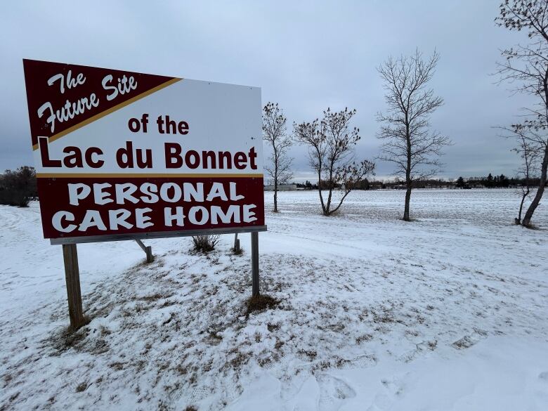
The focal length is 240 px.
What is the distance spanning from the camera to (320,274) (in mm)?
4965

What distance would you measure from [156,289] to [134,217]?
182cm

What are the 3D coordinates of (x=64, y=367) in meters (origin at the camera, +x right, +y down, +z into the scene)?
(-2.38, 1.83, 2.70)

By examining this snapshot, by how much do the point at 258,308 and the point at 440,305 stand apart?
295cm

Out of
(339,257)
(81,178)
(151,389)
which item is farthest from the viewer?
(339,257)

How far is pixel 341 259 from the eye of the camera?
19.8 ft

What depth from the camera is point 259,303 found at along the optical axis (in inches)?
149

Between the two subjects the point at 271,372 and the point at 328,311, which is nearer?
the point at 271,372

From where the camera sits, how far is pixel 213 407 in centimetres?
220

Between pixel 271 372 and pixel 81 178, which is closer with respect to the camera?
pixel 271 372

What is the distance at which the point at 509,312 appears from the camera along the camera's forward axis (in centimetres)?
378

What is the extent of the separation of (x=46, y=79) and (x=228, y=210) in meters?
2.78

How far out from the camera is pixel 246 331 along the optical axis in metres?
3.20

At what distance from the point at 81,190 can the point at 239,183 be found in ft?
6.78

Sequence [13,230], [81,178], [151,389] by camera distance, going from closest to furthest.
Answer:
[151,389]
[81,178]
[13,230]

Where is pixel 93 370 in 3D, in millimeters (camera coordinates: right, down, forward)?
(-2005, 1829, 2643)

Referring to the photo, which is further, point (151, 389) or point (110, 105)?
point (110, 105)

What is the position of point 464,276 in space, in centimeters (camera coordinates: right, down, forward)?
(415, 155, 521)

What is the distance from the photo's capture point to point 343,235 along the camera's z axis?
32.4ft

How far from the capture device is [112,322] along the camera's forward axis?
11.5ft

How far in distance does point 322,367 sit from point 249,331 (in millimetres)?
1055

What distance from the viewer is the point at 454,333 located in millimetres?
3211

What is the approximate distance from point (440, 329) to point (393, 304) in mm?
692
